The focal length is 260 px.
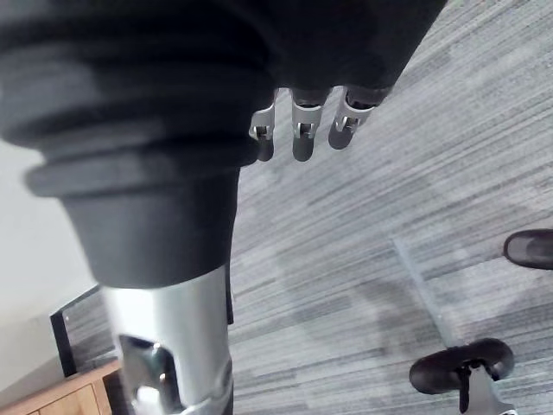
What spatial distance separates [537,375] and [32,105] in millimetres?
716

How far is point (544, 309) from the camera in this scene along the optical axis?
43.9cm

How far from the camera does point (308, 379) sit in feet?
2.09

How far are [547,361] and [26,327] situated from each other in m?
1.72

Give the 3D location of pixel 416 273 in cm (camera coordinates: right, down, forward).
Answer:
(30.0, 11.5, 53.1)

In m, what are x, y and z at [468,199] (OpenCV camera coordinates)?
(0.374, -0.034, 0.489)

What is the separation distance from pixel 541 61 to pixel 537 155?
163 millimetres

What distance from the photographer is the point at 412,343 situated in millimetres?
535

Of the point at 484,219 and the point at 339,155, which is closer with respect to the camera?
the point at 484,219

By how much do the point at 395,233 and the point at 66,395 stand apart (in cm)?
117.1

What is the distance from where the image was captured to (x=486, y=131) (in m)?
0.47

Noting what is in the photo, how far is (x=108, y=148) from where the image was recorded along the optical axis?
0.151 ft

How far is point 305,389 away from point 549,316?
0.51m

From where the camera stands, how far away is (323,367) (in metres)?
0.62

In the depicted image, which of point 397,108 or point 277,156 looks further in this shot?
point 277,156

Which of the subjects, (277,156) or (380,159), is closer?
(380,159)

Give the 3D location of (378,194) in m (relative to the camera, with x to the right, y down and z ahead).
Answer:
(0.234, -0.050, 0.559)

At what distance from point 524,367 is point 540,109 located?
1.498ft

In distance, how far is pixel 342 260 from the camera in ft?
1.95

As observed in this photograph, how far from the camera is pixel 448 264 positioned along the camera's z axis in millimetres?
506

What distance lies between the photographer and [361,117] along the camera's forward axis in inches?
6.39
